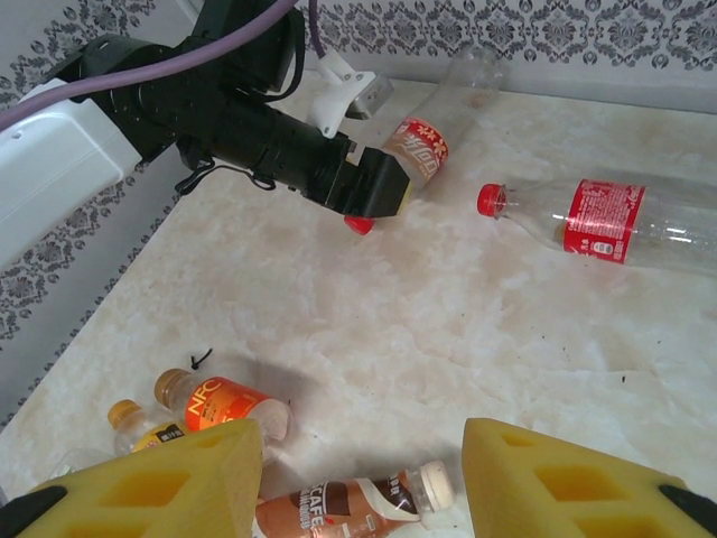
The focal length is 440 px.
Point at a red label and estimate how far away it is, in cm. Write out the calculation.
Pixel: (603, 210)
Edges: (594, 255), (611, 183)
Size in the image = √((611 - 594)² + (255 - 183)²) = 74 px
True size ≈ 5.7 cm
Distance from the camera = focal length · true size / size in the image = 440 · 5.7 / 74 = 33.9 cm
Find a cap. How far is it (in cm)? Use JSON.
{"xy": [437, 482], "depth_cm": 31.9}
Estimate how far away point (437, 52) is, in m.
0.524
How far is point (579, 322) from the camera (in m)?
0.361
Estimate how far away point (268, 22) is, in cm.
27.9
